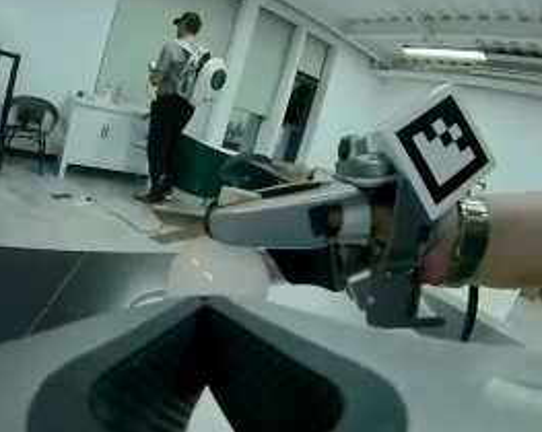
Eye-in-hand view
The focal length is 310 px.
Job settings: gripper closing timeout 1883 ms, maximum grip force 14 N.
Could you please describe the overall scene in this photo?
The photo shows a bright room with white walls, seen past dark gripper jaws at the bottom edge. A hand-held gripper device with a black-and-white square marker is in the foreground, with a forearm beside it, and a rounded pale object sits near the middle. In the background, a person wearing a cap and a backpack stands near a white cabinet and tall windows.

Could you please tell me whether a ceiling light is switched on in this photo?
Yes, a ceiling light is switched on.

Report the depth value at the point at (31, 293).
0.28 meters.

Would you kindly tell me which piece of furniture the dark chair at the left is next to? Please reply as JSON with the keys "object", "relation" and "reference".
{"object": "dark chair", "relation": "next to", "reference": "white cabinet"}

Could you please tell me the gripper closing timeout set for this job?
1883 ms

